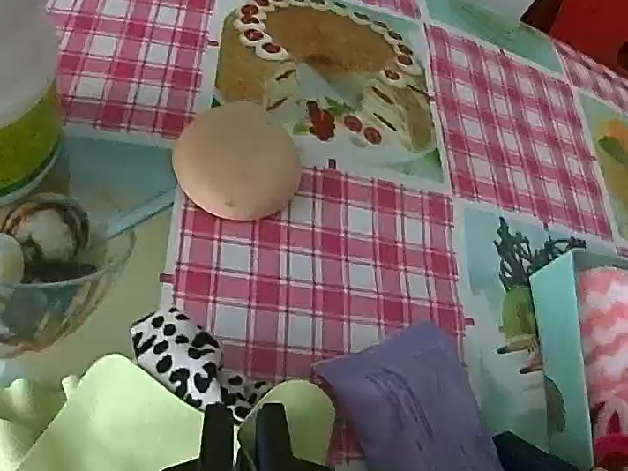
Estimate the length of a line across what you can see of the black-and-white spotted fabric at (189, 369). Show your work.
True span ~ 1.9 cm
Edges: (172, 392), (216, 337)
Apparent span = sqrt((216 - 172)**2 + (392 - 337)**2) = 70 px
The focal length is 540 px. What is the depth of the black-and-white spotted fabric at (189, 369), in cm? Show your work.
Distance from the camera = focal length * true span / apparent span = 540 * 1.9 / 70 = 14.7 cm
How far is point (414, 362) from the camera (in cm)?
18.1
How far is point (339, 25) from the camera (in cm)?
25.8
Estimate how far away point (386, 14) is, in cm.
27.1
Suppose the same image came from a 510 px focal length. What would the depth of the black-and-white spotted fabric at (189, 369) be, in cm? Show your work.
Distance from the camera = focal length * true span / apparent span = 510 * 1.9 / 70 = 13.8 cm
